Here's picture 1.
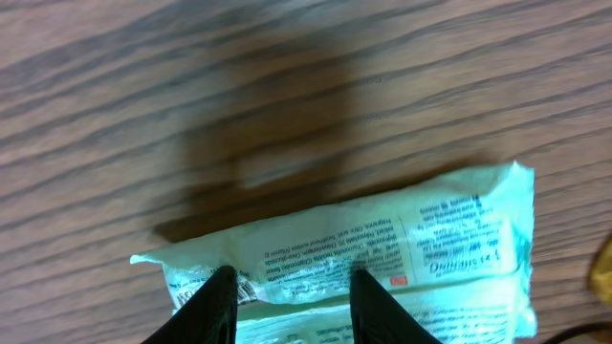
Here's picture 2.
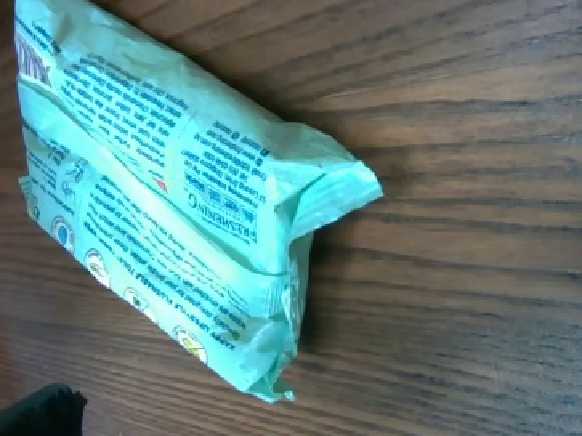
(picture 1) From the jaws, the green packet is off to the right as seen in the photo.
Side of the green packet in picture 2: left.
